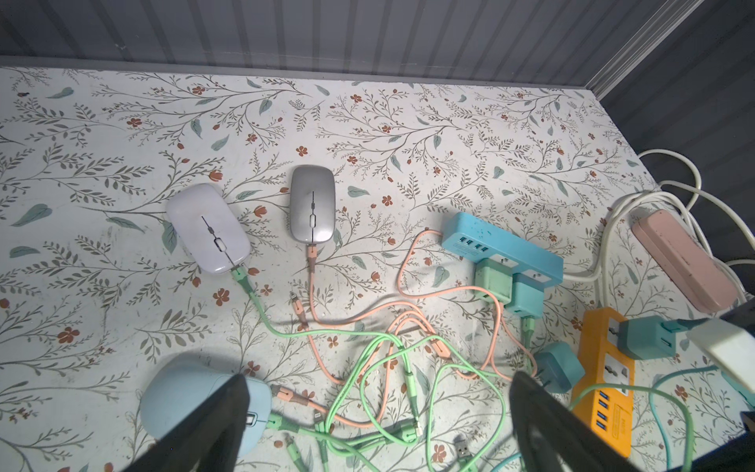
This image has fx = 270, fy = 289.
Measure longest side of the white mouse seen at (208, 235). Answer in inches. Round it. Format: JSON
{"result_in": 4}
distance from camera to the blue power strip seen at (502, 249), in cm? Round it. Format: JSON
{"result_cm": 33}
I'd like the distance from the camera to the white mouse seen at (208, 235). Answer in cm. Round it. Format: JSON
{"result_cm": 29}
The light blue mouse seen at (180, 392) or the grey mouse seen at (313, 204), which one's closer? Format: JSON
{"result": "light blue mouse"}
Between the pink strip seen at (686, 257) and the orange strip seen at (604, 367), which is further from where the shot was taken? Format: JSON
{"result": "pink strip"}
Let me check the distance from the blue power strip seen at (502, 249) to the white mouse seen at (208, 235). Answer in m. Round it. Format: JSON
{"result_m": 0.34}
